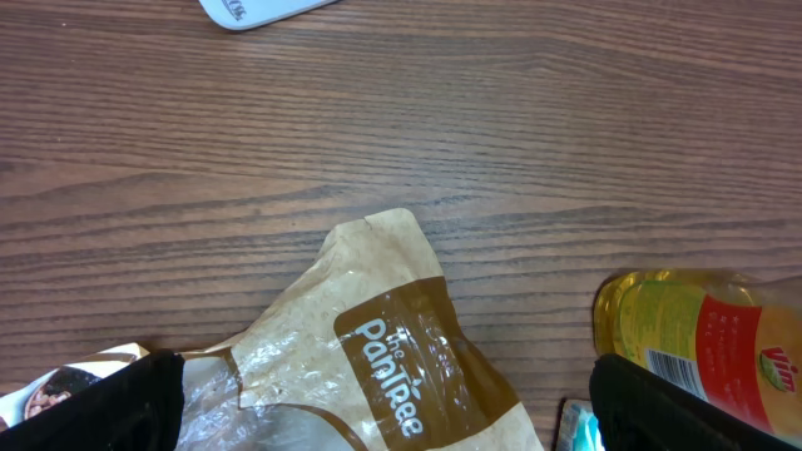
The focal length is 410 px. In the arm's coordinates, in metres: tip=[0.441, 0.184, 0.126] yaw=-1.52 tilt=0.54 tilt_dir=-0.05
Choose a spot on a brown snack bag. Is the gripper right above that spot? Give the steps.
Brown snack bag: at (355, 367)
Where the gripper would land: (386, 322)
Gap right in the picture ≈ -0.014 m
Gap up in the picture ≈ -0.019 m
Picture right, in the arm's axes = (cos(yaw), sin(yaw)) = (cos(-1.52), sin(-1.52)) = (0.051, -0.999)
Picture up, in the arm's axes = (-sin(yaw), cos(yaw)) = (0.999, 0.051)
Move = gap right × picture right + gap up × picture up = -0.014 × (0.051, -0.999) + (-0.019) × (0.999, 0.051) = (-0.020, 0.013) m
New position = tip + move = (0.441, 0.184) + (-0.020, 0.013) = (0.421, 0.197) m
Distance to move = √((-0.020)² + 0.013²) = 0.024 m
Lined up (within 0.02 m)? 0.024 ≥ 0.02, so no
